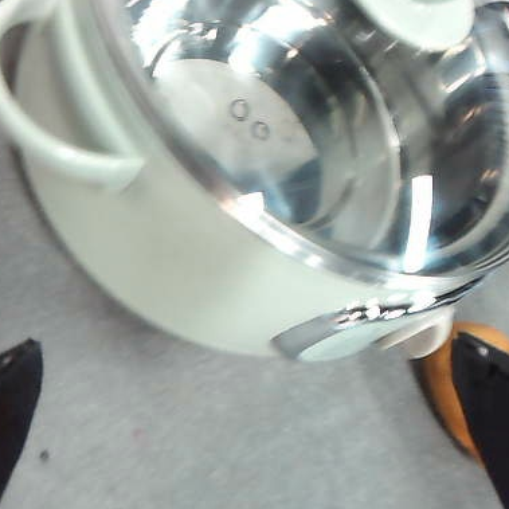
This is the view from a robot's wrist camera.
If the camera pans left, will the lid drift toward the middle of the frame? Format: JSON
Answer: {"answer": "no"}
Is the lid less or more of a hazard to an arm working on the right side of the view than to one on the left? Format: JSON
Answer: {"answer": "more"}
